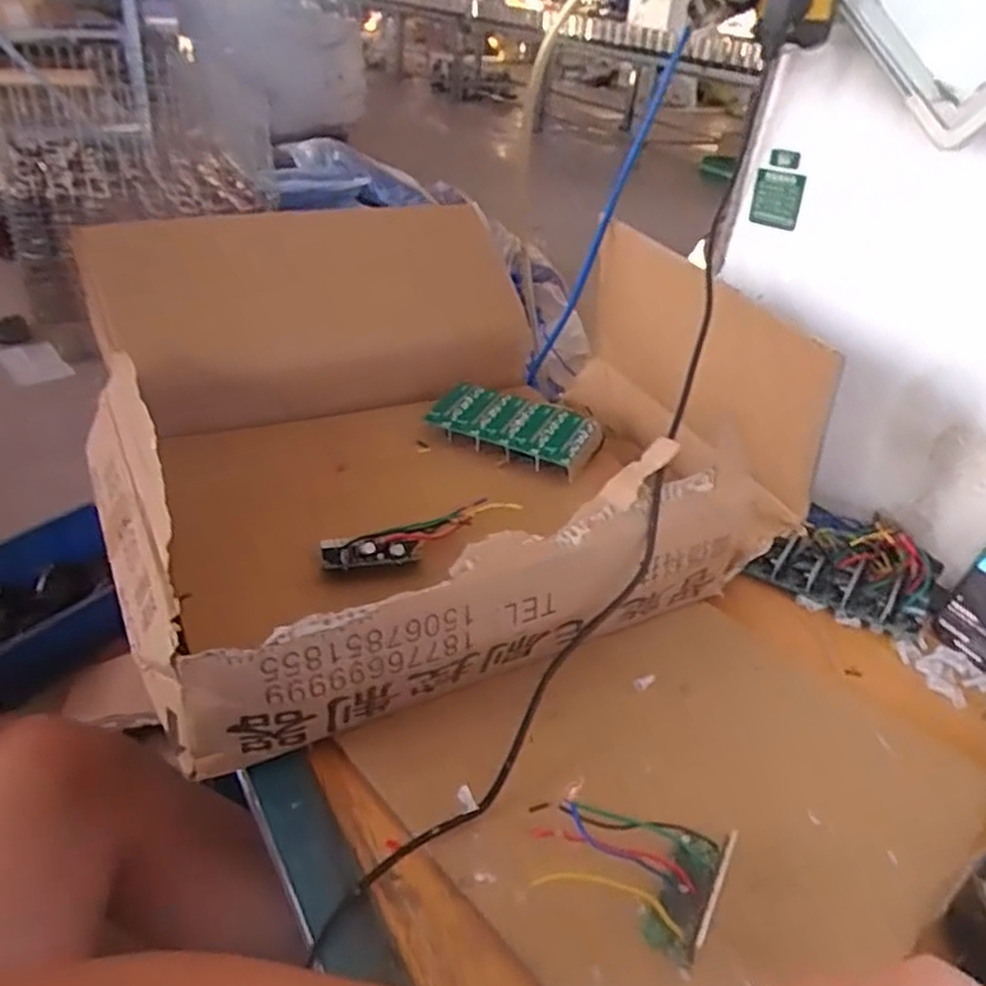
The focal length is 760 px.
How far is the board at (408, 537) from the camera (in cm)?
61.9
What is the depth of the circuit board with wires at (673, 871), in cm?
46.0
